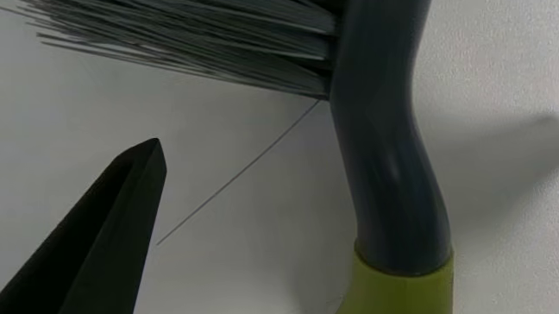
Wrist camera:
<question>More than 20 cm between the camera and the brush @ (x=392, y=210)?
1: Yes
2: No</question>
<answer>2</answer>
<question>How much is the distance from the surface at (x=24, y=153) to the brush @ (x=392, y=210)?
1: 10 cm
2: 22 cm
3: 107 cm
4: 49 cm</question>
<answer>1</answer>
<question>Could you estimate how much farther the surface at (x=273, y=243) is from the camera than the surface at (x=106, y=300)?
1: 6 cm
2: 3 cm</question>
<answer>1</answer>
